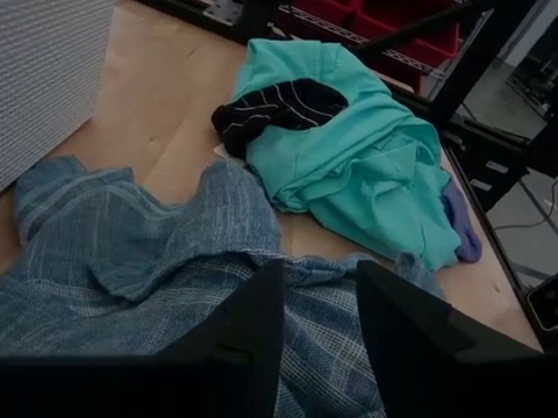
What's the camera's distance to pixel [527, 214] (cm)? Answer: 269.3 centimeters.
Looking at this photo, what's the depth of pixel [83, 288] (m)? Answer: 0.165 meters.
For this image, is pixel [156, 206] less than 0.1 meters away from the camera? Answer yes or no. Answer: No.
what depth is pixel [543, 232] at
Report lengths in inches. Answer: 101.3 inches.
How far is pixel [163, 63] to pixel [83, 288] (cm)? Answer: 38.1 centimeters.
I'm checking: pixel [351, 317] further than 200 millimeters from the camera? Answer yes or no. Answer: No.
